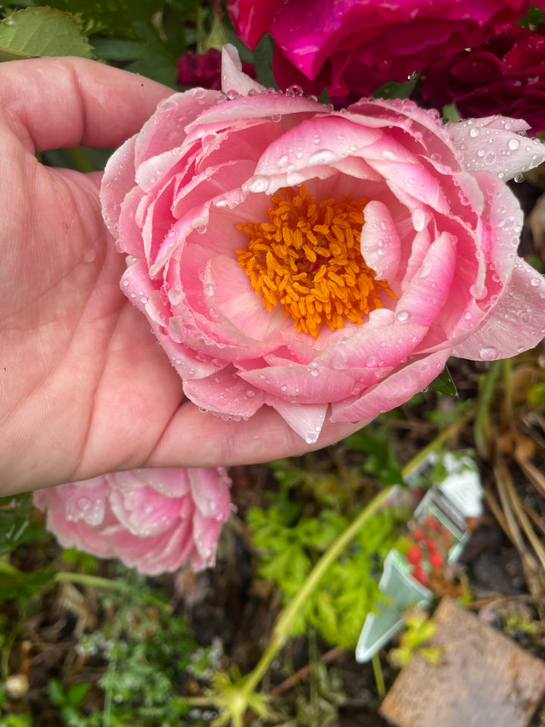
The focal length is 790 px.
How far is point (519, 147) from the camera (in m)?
0.225
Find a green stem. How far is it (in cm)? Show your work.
Location: (307, 591)
Edge pixels: (242, 691), (389, 487)
Apparent size = √((389 - 242)² + (691 - 487)²) = 251 px
Real size ≈ 11.7 cm
Distance = focal length × real size / apparent size = 790 × 11.7 / 251 = 36.8 cm
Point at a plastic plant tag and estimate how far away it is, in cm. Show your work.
Location: (424, 544)
Edge pixels: (363, 661), (468, 457)
Apparent size = √((468 - 363)² + (661 - 457)²) = 229 px
Real size ≈ 11.2 cm
Distance = focal length × real size / apparent size = 790 × 11.2 / 229 = 38.6 cm
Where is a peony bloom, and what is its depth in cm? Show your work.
Location: (141, 516)
Edge pixels: (34, 503), (226, 517)
Apparent size = √((226 - 34)² + (517 - 503)²) = 193 px
Real size ≈ 7.3 cm
Distance = focal length × real size / apparent size = 790 × 7.3 / 193 = 29.9 cm
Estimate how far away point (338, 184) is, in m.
0.268
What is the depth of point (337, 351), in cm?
23.4
